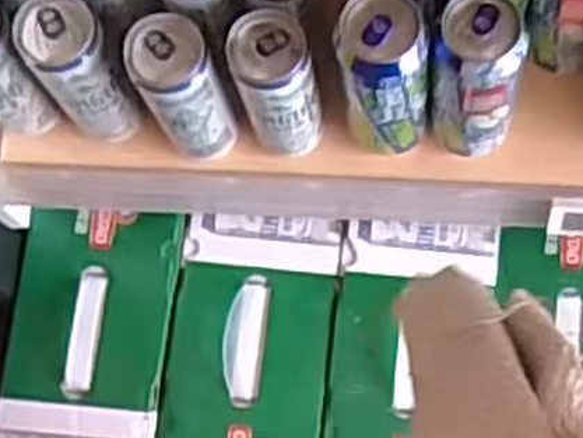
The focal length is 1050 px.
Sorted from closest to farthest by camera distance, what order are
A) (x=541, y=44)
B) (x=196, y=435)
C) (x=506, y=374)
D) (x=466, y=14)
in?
(x=506, y=374)
(x=466, y=14)
(x=541, y=44)
(x=196, y=435)

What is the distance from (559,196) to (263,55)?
0.27m

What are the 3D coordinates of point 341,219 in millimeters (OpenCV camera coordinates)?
(46, 0, 954)

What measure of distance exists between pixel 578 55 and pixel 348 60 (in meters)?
0.23

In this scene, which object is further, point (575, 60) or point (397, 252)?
point (397, 252)

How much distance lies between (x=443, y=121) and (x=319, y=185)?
0.12m

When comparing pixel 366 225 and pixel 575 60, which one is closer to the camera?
pixel 575 60

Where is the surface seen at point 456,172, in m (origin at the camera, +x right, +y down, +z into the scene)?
(0.134, -0.038, 0.851)

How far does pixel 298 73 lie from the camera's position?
0.74 m

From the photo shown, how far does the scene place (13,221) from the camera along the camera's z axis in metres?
0.97

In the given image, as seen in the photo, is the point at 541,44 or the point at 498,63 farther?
the point at 541,44

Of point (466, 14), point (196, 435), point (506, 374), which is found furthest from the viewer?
point (196, 435)

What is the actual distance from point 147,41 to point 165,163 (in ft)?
0.54

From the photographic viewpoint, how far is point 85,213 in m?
0.99

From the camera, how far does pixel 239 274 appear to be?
0.96m

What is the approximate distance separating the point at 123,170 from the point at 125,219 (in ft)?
0.32

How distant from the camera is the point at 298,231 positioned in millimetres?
964

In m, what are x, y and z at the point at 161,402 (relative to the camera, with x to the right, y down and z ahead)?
(-0.113, 0.161, 0.933)

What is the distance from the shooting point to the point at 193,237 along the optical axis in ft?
3.20

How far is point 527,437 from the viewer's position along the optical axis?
0.23 meters

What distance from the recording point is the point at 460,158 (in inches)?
33.18

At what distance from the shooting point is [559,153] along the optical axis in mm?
848

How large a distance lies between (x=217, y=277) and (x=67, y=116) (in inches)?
7.67
